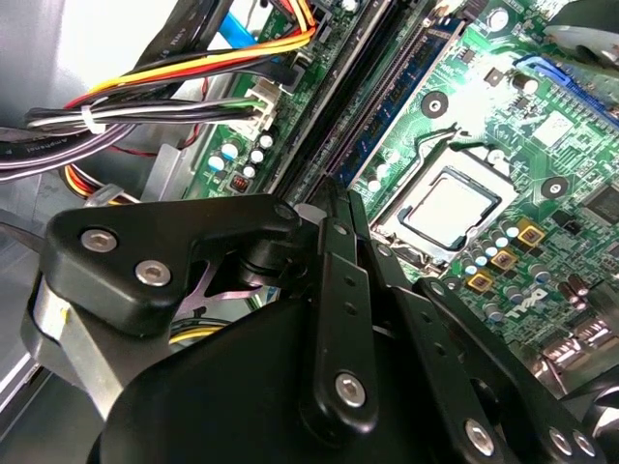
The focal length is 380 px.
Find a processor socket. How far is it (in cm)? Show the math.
Position in the image: (450, 200)
Edge pixels: (409, 245), (486, 161)
Size in the image = √((486 − 409)² + (245 − 161)²) = 114 px
Real size ≈ 5.6 cm
Distance from the camera = focal length × real size ÷ size in the image = 380 × 5.6 ÷ 114 = 18.7 cm
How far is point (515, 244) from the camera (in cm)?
20.4
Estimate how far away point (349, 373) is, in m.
0.069
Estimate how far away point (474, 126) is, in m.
0.173
